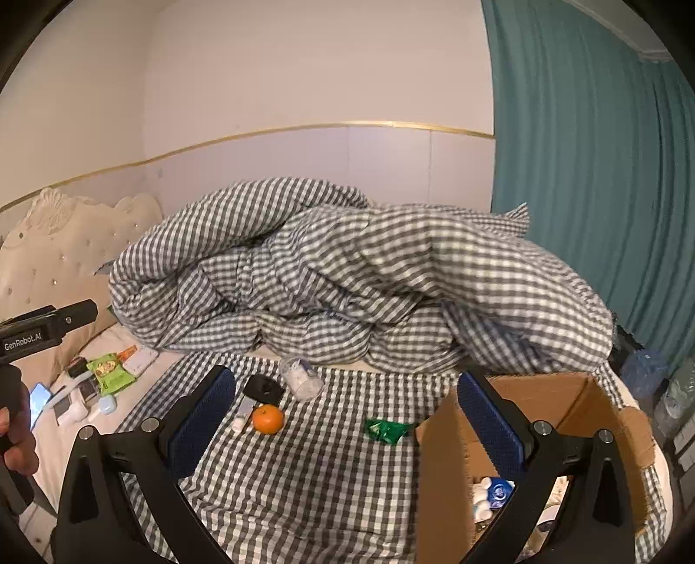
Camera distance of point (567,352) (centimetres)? Estimated at 28.5 cm.
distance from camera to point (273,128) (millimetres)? Maybe 1142 mm.
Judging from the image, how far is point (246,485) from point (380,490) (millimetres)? approx 201 mm
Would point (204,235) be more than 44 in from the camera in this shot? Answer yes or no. no
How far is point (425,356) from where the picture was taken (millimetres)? Estimated at 500 mm.
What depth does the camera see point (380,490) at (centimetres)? It's 31.1 cm away.
